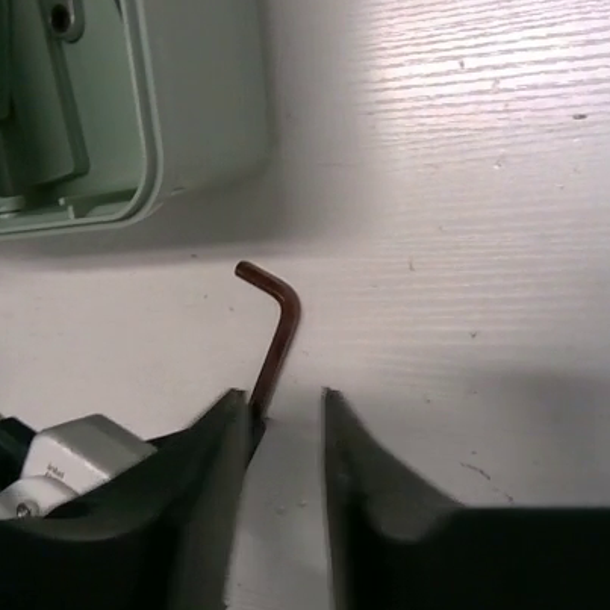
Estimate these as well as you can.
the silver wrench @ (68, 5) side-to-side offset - left by 11.8 cm
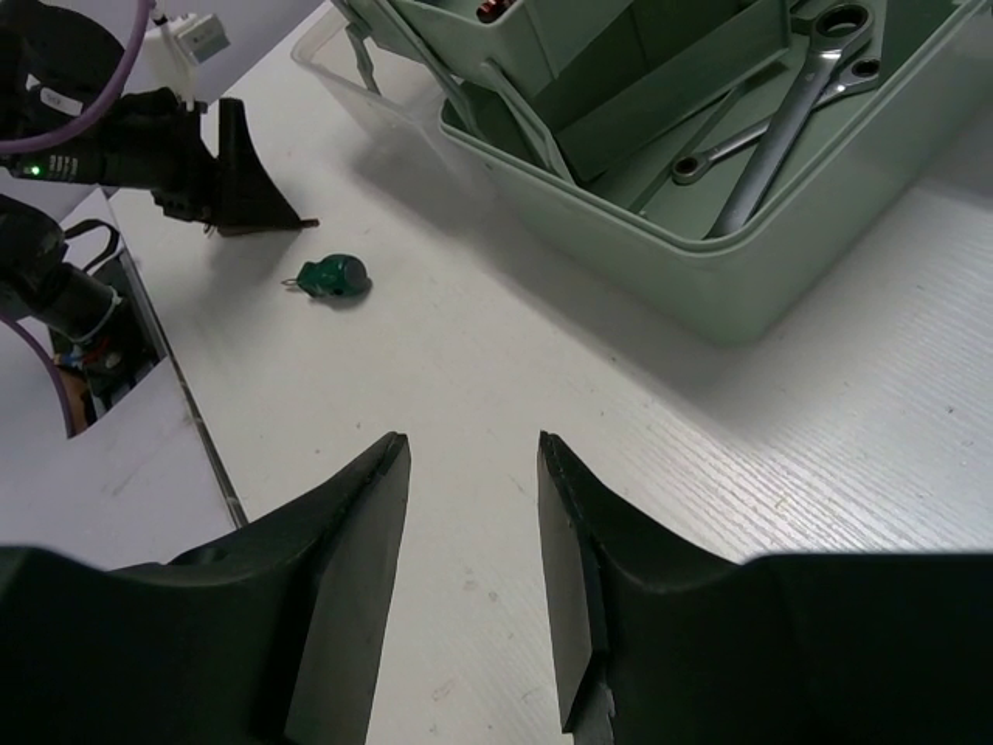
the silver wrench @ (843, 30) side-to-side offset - right by 22.6 cm
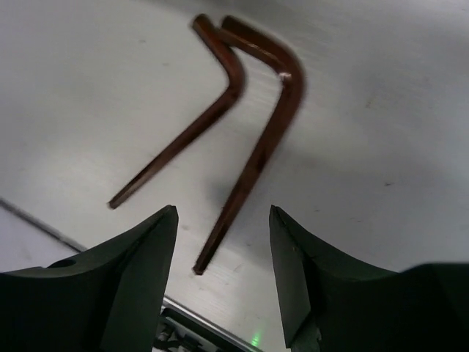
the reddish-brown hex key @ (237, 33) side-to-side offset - right by 0.7 cm
